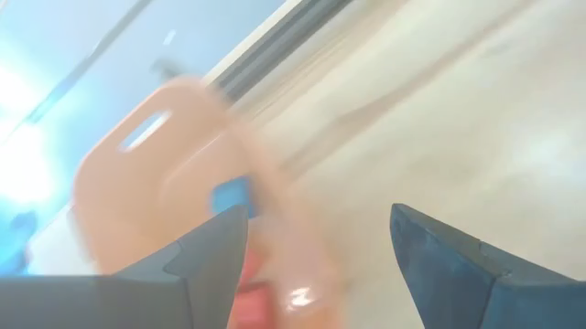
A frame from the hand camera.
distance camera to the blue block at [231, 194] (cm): 24.7
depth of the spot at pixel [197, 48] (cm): 137.8
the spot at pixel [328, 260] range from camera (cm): 23.5
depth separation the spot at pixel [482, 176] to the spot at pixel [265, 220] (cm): 4.8
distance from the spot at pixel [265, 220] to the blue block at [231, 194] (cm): 3.7
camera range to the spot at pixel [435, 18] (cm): 22.6
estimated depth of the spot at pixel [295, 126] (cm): 25.6
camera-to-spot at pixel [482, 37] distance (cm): 21.4
